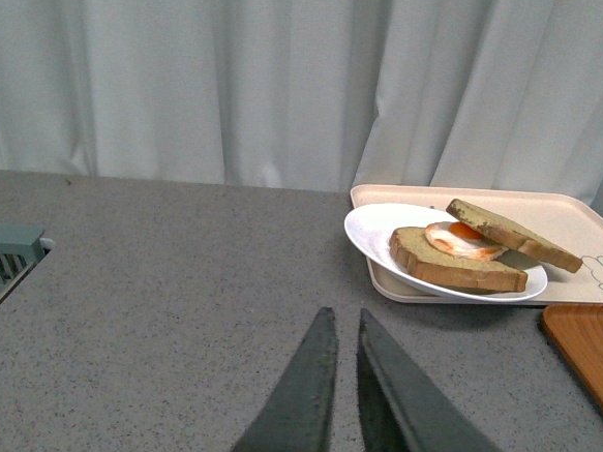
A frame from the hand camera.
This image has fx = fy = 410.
Tell me the sideways distance I'd have to cover to line up with the plate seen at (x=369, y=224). (Unit: centimeters) Digits only. Use signs: + is left.
-7.9
distance camera the fried egg
(Unit: centimeters) Digits only.
46.0
Is the fried egg on the gripper's right or left side?
right
